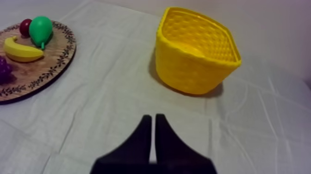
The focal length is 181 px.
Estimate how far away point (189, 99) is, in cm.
37.3
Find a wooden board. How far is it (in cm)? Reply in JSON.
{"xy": [55, 69], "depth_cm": 31.8}
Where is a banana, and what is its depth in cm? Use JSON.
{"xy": [21, 50], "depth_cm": 29.7}
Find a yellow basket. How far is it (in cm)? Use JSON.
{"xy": [194, 60], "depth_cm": 30.5}
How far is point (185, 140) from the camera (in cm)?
30.2
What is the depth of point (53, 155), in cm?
22.0
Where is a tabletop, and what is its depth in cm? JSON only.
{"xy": [116, 92], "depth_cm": 33.5}
